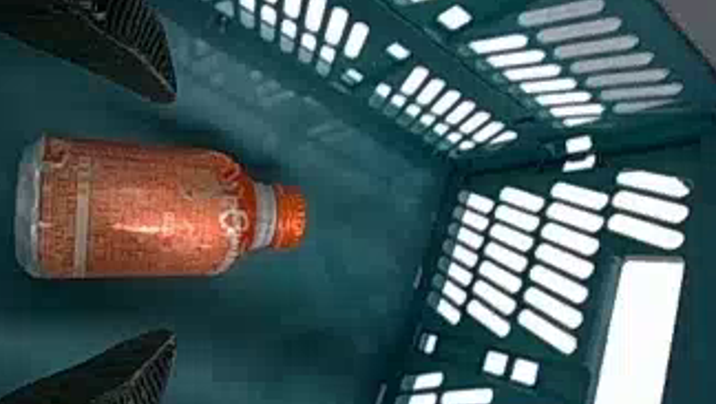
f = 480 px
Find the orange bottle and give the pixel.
column 135, row 210

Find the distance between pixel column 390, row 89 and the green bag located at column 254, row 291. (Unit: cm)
no green bag in this image

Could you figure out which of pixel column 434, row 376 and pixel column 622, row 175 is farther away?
pixel column 434, row 376

